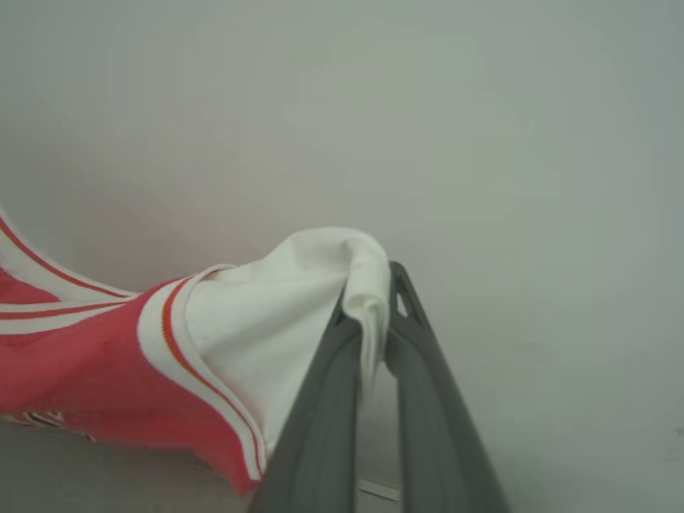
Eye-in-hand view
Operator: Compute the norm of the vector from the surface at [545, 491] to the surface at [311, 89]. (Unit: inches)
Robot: 20.9 inches
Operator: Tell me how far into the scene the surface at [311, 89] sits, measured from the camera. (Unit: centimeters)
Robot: 24.3 centimeters
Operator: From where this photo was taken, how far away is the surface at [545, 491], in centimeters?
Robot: 41.2 centimeters
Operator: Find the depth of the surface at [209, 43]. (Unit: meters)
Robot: 0.244 meters
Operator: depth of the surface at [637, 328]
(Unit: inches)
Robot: 10.9 inches
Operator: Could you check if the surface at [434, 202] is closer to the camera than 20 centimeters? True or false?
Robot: False
